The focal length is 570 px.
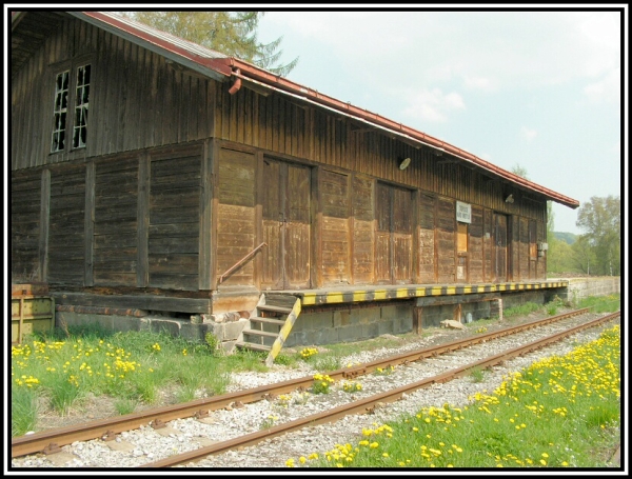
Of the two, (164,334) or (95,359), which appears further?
(164,334)

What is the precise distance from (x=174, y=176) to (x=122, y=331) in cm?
298

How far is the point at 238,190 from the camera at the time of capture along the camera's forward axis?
9.82 meters

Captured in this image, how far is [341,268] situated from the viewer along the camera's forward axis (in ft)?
40.2

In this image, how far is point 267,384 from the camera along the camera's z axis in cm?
732

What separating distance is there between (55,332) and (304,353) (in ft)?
17.3

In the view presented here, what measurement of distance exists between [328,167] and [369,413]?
656 cm

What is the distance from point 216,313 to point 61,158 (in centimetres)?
530

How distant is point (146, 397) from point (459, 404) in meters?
3.61

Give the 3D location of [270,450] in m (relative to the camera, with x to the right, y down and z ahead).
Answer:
(-0.40, 1.84, 4.96)

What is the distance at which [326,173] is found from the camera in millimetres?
11836

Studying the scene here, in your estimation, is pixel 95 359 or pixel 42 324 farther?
pixel 42 324

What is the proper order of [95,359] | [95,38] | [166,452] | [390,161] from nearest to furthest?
[166,452], [95,359], [95,38], [390,161]

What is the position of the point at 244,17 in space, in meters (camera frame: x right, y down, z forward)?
(-3.21, -10.05, 25.69)

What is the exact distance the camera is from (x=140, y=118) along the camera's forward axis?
10422 mm

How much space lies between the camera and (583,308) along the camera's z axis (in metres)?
20.5

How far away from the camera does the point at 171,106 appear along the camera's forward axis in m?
9.98

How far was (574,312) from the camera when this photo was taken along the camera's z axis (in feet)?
63.2

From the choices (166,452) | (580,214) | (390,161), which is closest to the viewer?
(166,452)

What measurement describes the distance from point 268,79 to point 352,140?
13.8 ft

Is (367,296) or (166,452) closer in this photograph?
(166,452)

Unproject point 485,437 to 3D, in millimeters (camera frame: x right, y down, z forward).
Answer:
(1484, 1738, 4988)

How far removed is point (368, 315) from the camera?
1242cm
